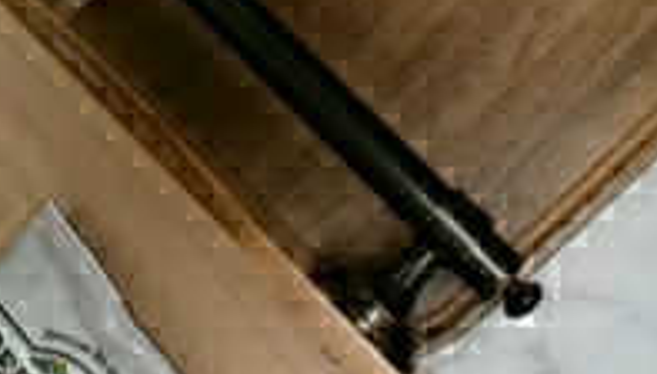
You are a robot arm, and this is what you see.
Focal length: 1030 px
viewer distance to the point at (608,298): 443 millimeters
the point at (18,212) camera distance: 446 millimeters
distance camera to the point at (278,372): 436 millimeters
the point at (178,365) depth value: 439 millimeters
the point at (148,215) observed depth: 440 millimeters
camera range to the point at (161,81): 455 millimeters
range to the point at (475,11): 446 millimeters
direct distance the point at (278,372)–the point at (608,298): 143 millimeters
